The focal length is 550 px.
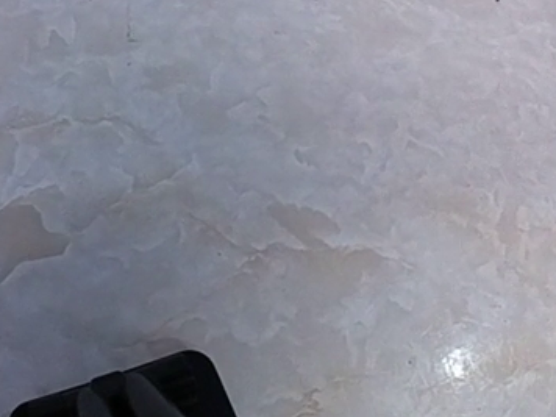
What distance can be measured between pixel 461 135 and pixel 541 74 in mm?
92

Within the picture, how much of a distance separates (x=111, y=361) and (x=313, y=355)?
0.230 feet

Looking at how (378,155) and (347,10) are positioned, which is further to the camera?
(347,10)

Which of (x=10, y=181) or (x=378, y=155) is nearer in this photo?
(x=10, y=181)

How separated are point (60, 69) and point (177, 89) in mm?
55

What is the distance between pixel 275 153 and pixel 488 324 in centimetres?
11.3

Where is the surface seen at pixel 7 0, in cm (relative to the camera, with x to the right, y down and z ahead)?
(-13.6, -10.7, 24.4)

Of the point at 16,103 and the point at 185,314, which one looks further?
the point at 16,103

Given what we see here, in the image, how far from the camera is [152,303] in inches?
7.41

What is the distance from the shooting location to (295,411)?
7.11 inches

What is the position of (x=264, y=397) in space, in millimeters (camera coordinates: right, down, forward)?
(-3, 64, 180)

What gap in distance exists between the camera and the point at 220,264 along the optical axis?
201 millimetres

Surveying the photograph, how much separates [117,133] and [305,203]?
0.268 ft

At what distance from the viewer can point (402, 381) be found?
193mm

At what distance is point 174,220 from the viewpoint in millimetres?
205

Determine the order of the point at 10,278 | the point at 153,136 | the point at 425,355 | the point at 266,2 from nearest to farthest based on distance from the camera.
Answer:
the point at 10,278 → the point at 425,355 → the point at 153,136 → the point at 266,2

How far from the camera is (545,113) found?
284mm

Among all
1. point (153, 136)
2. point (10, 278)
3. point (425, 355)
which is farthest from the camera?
point (153, 136)

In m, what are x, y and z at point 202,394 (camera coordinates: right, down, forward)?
(-0.021, 0.055, 0.155)

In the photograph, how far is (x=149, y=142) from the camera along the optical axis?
0.22m

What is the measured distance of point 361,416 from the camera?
18.4cm

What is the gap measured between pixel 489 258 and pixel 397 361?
66 mm

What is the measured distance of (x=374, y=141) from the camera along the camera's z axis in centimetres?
24.5
